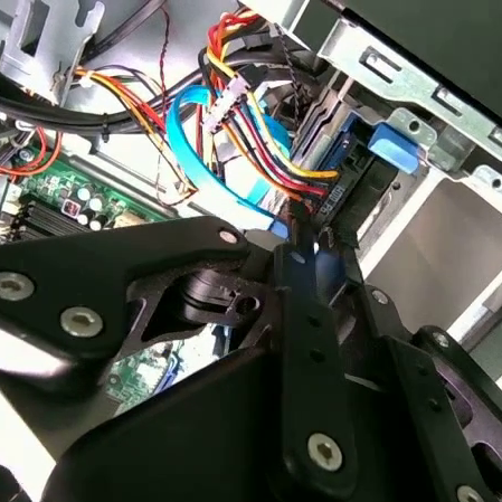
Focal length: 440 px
breadth of the blue latch near x=392, y=147: 1 centimetre
real length of the blue latch near x=392, y=147: 2 centimetres
camera-to-blue latch near x=392, y=147 distance: 14 centimetres
